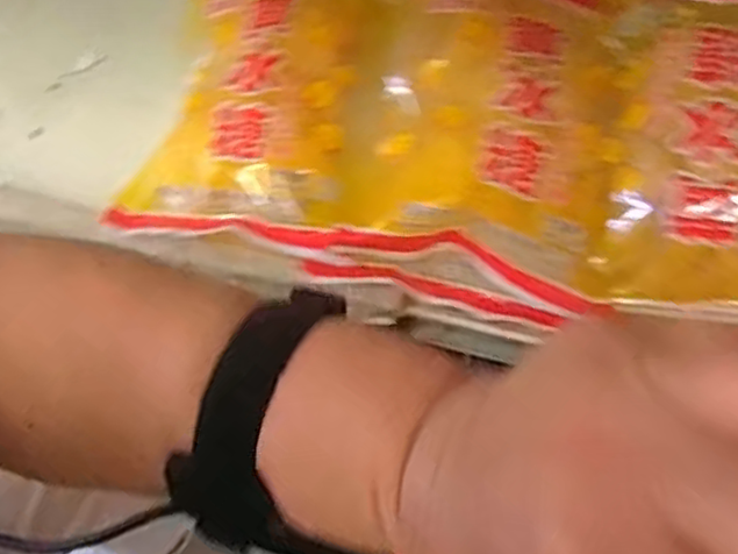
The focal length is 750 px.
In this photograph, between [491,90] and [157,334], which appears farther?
[491,90]

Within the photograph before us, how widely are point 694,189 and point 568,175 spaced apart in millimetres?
61

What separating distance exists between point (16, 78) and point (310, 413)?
41.1 cm

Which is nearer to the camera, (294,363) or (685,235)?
(294,363)

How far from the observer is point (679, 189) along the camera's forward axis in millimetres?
367

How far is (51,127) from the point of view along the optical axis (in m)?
0.50

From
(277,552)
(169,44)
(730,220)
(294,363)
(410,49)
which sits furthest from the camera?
(169,44)

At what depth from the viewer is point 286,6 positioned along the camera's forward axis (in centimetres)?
44.8

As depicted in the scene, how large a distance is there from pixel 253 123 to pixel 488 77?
0.462ft

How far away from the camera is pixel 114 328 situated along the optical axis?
233 mm

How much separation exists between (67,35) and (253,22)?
15.3 cm

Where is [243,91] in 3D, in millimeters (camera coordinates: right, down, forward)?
(-74, -111, 437)

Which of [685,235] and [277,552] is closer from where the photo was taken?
[277,552]

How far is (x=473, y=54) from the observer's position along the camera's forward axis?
0.39 metres

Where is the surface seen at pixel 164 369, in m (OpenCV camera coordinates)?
(-0.060, 0.026, 0.225)

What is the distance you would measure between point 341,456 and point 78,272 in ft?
0.35

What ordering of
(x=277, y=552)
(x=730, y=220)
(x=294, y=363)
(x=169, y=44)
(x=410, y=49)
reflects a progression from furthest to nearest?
1. (x=169, y=44)
2. (x=410, y=49)
3. (x=730, y=220)
4. (x=277, y=552)
5. (x=294, y=363)

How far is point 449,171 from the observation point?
36.8 cm

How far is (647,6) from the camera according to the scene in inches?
15.63

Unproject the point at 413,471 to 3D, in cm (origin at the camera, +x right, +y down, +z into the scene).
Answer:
(1.2, 5.0, 20.1)

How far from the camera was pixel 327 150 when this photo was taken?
17.07 inches

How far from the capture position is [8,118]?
50.5 centimetres

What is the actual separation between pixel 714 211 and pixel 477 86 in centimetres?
13.3
